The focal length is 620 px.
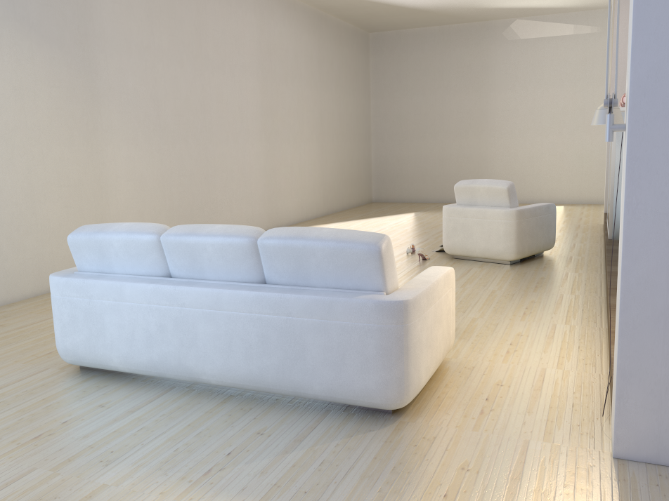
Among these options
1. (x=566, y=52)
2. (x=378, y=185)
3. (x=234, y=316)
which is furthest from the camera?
(x=378, y=185)

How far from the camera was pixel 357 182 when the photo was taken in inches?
503

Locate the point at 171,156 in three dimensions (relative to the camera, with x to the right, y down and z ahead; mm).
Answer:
(-1887, -1092, 7189)

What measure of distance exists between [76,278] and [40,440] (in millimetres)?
958

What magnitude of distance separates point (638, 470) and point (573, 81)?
10.8m

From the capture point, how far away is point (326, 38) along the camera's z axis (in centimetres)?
1108

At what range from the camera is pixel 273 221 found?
31.3 feet

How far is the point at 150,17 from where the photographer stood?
6.76 m

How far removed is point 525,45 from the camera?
39.3 ft

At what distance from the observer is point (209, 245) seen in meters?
3.11

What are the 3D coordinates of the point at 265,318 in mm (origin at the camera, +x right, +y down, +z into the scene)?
(-326, 326, 2964)

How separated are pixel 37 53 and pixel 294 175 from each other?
5.08 m

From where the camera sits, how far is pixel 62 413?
3.02m

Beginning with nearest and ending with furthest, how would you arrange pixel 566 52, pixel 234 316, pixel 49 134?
pixel 234 316 < pixel 49 134 < pixel 566 52

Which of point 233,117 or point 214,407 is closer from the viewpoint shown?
point 214,407

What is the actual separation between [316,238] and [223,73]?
5849mm

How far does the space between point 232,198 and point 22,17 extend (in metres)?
3.63

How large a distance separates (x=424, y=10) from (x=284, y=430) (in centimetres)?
984

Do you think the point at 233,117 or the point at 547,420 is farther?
the point at 233,117

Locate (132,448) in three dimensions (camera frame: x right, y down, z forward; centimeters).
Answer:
(-86, 84, 265)

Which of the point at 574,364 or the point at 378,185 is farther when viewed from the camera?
the point at 378,185

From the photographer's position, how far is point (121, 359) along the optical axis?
3.37 m

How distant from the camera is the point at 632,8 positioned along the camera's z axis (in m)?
2.18
